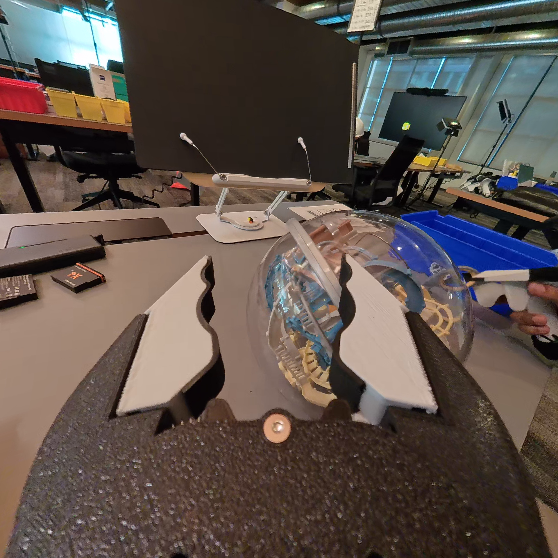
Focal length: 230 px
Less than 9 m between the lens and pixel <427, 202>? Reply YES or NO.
YES
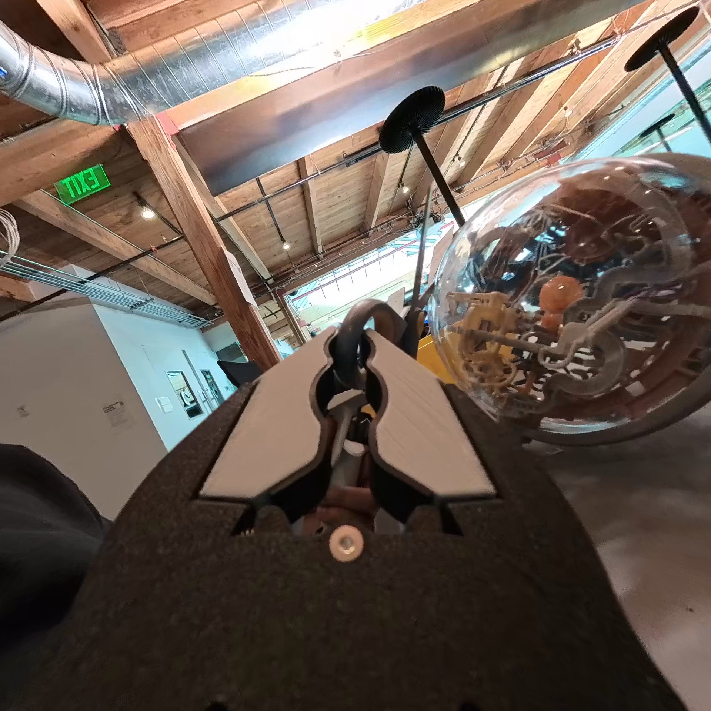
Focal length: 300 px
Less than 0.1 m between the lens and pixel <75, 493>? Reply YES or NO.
NO
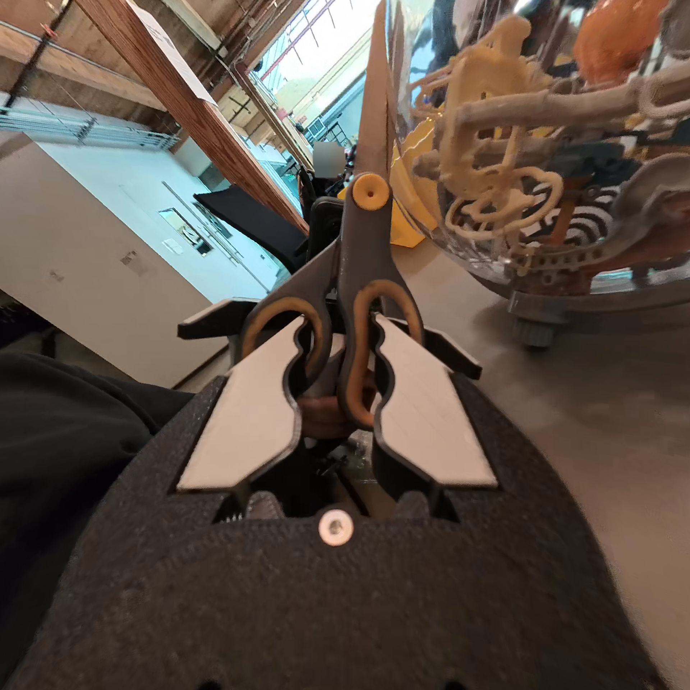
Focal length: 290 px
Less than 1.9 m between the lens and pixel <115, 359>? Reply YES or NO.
NO
